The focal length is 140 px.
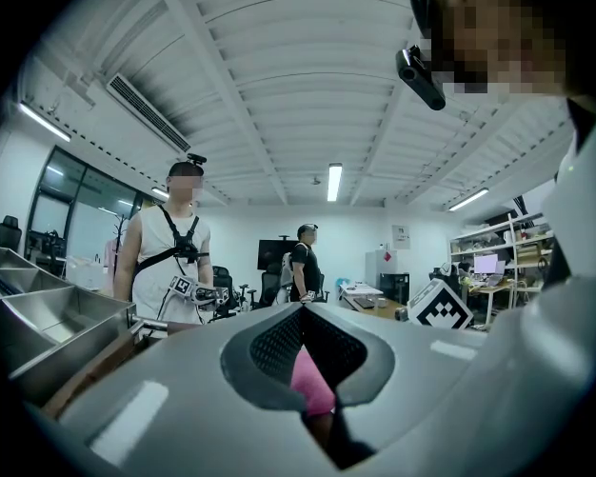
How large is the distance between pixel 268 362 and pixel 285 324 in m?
0.025

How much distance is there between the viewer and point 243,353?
0.051m

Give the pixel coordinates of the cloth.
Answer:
(312, 385)

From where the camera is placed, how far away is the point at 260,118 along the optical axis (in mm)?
1776

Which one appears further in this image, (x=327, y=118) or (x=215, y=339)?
(x=327, y=118)

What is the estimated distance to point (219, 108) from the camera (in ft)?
4.910

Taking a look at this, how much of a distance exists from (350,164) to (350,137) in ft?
2.311

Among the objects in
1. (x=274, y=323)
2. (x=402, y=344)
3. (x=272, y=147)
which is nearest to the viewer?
(x=402, y=344)

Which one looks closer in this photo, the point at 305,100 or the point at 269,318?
the point at 269,318

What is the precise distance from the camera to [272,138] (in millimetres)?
2181

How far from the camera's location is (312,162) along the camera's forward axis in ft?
9.033

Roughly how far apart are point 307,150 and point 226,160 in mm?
1734

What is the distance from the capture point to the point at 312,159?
2668mm

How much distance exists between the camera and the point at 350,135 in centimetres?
204.1

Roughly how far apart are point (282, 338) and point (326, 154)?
3.030 m

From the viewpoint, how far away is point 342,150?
94.39 inches

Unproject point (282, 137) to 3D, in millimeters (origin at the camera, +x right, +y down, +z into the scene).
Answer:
(-279, -1748, 2165)

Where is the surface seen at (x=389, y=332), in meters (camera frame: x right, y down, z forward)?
(0.047, 0.049, 0.059)
